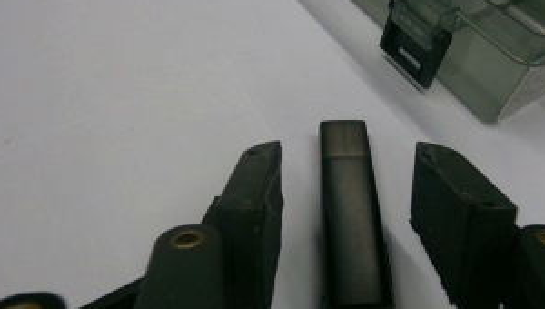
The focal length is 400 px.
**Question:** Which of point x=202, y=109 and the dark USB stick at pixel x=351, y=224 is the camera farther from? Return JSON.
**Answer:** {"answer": "point x=202, y=109"}

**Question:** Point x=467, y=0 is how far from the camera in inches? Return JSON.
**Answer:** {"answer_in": 4.4}

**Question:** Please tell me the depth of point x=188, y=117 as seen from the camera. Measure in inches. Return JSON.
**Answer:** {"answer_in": 5.7}

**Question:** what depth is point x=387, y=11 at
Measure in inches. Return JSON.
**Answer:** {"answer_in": 6.1}

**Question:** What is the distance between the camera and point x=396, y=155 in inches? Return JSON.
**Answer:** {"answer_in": 5.1}

